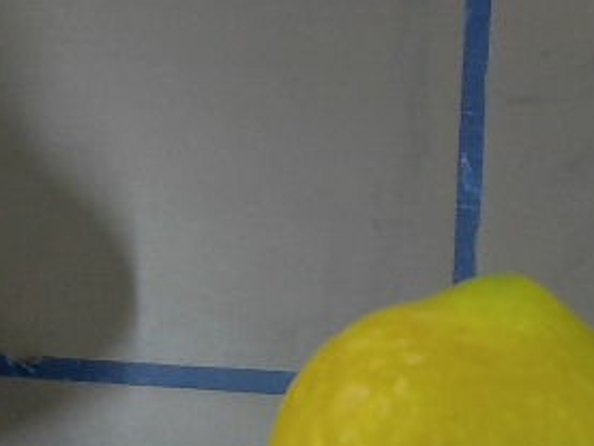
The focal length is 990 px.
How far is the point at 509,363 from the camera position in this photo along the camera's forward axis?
13.6 centimetres

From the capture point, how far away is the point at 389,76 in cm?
38.4

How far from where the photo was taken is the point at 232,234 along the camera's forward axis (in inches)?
15.97

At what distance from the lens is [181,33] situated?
0.395 meters

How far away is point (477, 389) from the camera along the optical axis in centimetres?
13.3

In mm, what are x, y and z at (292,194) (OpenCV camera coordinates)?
(-2, -12, 399)

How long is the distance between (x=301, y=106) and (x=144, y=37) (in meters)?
0.067

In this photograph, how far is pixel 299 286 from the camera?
0.405 metres

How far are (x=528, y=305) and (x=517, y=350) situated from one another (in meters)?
0.013

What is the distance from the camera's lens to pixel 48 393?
1.416 ft

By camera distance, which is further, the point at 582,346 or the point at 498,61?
the point at 498,61

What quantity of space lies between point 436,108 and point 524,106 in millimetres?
34

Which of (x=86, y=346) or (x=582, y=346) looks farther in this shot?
(x=86, y=346)

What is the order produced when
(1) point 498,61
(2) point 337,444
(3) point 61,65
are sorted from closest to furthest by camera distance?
1. (2) point 337,444
2. (1) point 498,61
3. (3) point 61,65

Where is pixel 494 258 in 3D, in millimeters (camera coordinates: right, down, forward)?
(78, 14, 389)

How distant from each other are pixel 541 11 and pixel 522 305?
0.810ft

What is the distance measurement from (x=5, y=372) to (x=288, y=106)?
0.166 meters

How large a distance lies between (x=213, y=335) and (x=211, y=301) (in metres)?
0.015

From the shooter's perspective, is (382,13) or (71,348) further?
(71,348)

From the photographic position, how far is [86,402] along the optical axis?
429mm

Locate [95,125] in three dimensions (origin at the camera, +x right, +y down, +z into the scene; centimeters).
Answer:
(-8.0, -3.9, 40.7)

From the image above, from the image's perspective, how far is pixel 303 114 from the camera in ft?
1.287

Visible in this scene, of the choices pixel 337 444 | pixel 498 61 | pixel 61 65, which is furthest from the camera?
pixel 61 65
